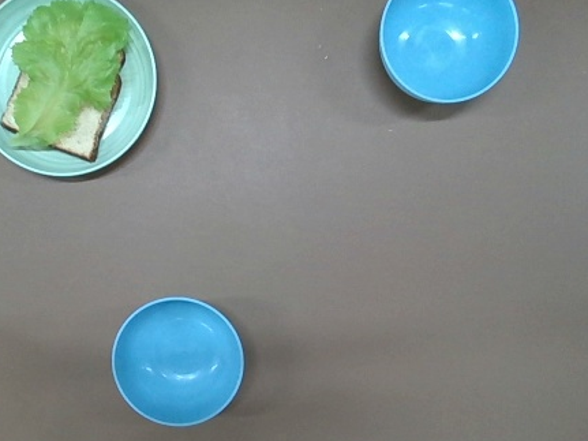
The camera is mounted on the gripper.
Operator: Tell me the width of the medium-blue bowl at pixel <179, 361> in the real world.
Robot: 13.7 cm.
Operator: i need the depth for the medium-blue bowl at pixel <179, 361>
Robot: 57.9 cm.
